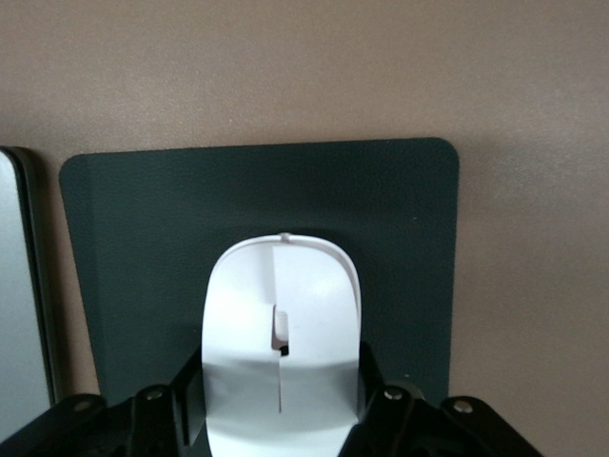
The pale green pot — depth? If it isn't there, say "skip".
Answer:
skip
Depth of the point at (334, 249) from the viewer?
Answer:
approximately 13.2 cm
